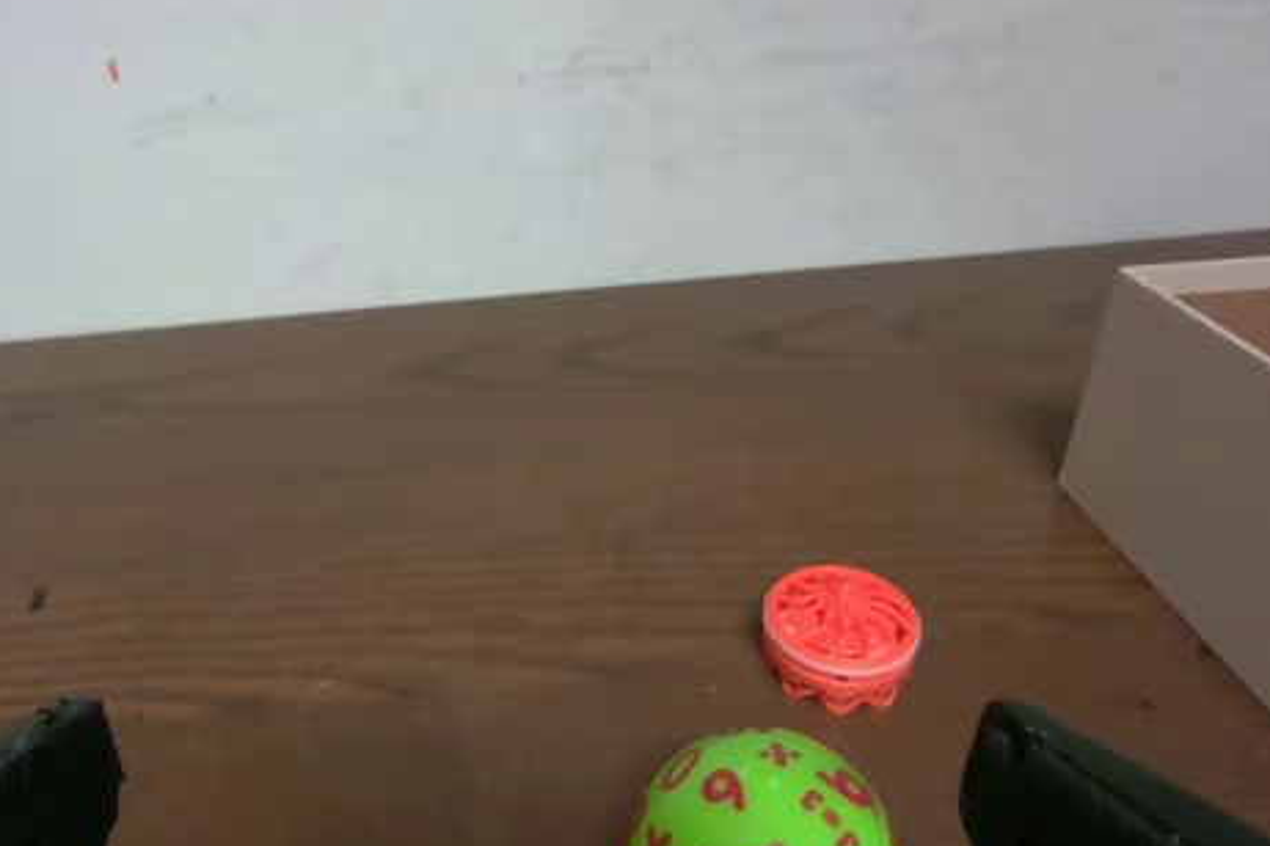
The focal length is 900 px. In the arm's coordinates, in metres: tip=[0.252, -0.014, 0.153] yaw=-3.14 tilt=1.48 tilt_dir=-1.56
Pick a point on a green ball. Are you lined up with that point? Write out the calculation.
Green ball: pixel (758, 839)
Going straight down, the gripper lands: below the picture
Offset right in the picture ≈ 0.046 m
Offset up in the picture ≈ 0.058 m
Picture right, in the arm's axes = (cos(yaw), sin(yaw)) = (cos(-3.14), sin(-3.14)) = (-1.000, -0.002)
Picture up, in the arm's axes = (-sin(yaw), cos(yaw)) = (0.002, -1.000)
Move = offset right * picture right + offset up * picture up = 0.046 * (-1.000, -0.002) + 0.058 * (0.002, -1.000) = (-0.046, -0.058) m
New position = tip + move = (0.252, -0.014) + (-0.046, -0.058) = (0.206, -0.072) m
Length of the move = sqrt((-0.046)^2 + (-0.058)^2) = 0.074 m
Lined up (within 0.02 m)? 0.074 >= 0.02, so no
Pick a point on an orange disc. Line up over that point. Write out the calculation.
Orange disc: pixel (838, 618)
Going straight down, the gripper lands: below the picture
Offset right in the picture ≈ 0.099 m
Offset up in the picture ≈ 0.164 m
Picture right, in the arm's axes = (cos(yaw), sin(yaw)) = (cos(-3.14), sin(-3.14)) = (-1.000, -0.002)
Picture up, in the arm's axes = (-sin(yaw), cos(yaw)) = (0.002, -1.000)
Move = offset right * picture right + offset up * picture up = 0.099 * (-1.000, -0.002) + 0.164 * (0.002, -1.000) = (-0.099, -0.164) m
New position = tip + move = (0.252, -0.014) + (-0.099, -0.164) = (0.153, -0.178) m
Length of the move = sqrt((-0.099)^2 + (-0.164)^2) = 0.192 m
Lined up before the move (within 0.02 m)? 0.192 >= 0.02, so no
